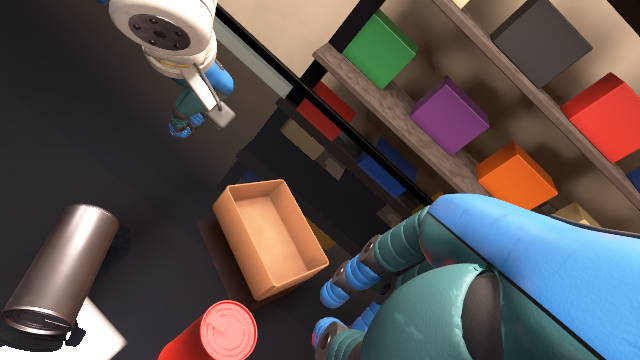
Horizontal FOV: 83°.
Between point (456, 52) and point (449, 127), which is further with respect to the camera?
point (456, 52)

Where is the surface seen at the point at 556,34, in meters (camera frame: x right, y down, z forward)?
(0.892, -0.549, 1.358)

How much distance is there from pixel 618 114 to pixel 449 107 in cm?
63.4

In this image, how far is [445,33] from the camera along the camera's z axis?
2.059 meters

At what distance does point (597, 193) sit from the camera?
7.368 ft

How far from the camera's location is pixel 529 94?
4.318 ft

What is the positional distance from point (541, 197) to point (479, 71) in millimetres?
834

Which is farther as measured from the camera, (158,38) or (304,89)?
(304,89)

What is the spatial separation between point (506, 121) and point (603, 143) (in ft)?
2.401

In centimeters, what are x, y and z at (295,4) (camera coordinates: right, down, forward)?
(-15.2, -108.7, 223.0)

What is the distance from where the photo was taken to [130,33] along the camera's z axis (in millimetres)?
267

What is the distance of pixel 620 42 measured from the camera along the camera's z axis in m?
1.837

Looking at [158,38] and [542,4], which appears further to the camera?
[542,4]

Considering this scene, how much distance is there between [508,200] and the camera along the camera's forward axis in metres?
1.747

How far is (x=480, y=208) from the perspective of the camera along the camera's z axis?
0.338ft

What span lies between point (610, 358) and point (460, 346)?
3.0 cm

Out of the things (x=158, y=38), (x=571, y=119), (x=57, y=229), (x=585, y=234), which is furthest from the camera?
(x=571, y=119)

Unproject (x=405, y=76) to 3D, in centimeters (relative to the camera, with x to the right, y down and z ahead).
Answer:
(53.3, -64.5, 224.5)

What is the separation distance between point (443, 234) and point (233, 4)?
259.5 cm

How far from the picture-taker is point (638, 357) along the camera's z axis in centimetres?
4.8

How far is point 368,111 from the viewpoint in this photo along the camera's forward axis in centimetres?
243.4

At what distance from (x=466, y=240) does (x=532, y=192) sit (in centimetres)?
186.2

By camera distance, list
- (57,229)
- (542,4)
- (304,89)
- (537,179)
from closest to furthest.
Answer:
(57,229) < (304,89) < (542,4) < (537,179)
